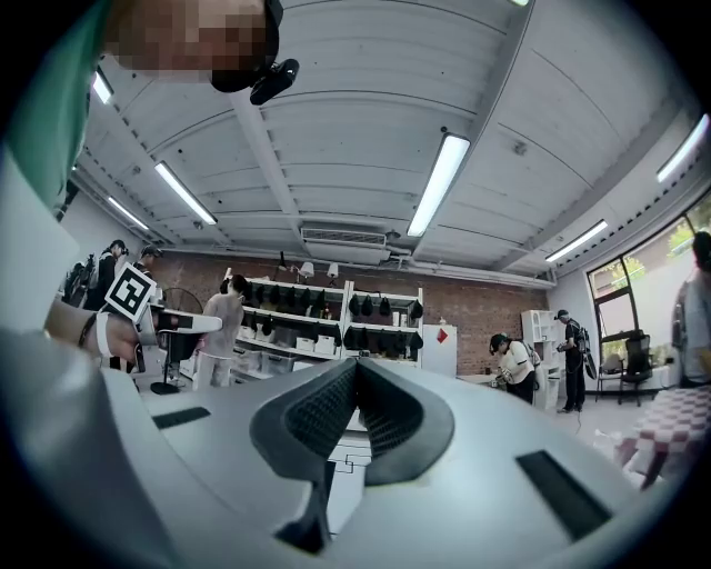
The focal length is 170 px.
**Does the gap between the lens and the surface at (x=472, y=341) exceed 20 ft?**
no

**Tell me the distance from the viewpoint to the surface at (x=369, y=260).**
9.9 ft

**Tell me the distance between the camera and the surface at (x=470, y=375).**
8.1 ft

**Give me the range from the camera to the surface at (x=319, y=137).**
4.4 ft

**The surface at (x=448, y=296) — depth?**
10.0 ft

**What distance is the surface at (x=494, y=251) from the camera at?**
8.8 ft

